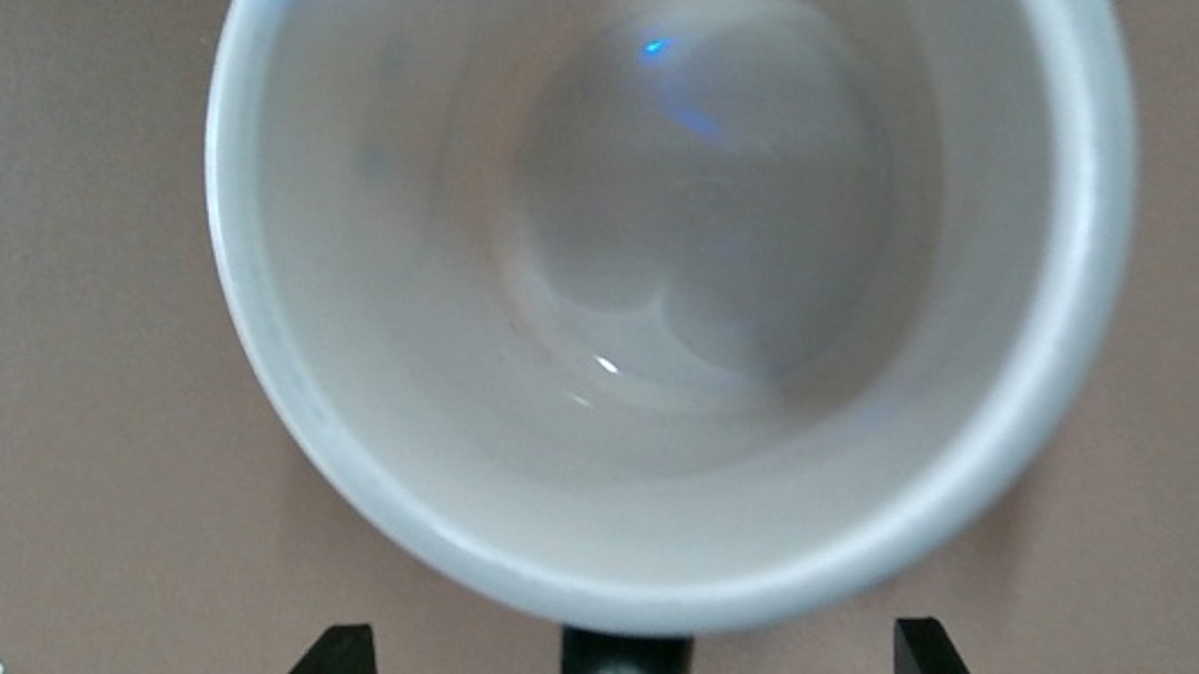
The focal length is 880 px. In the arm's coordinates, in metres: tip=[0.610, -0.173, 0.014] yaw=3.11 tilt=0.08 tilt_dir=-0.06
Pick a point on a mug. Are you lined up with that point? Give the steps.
Mug: at (668, 198)
Spot straight below the gripper: (637, 634)
Gap right in the image ≈ 0.005 m
Gap up in the image ≈ 0.081 m
Image right, in the arm's axes = (cos(yaw), sin(yaw)) = (cos(3.11), sin(3.11)) = (-1.000, 0.032)
Image up, in the arm's axes = (-sin(yaw), cos(yaw)) = (-0.032, -1.000)
Move = gap right * image right + gap up * image up = 0.005 * (-1.000, 0.032) + 0.081 * (-0.032, -1.000) = (-0.008, -0.081) m
Target = tip + move = (0.610, -0.173) + (-0.008, -0.081) = (0.602, -0.254) m
Distance to move = sqrt((-0.008)^2 + (-0.081)^2) = 0.081 m
Lined up (within 0.02 m)? 0.081 >= 0.02, so no
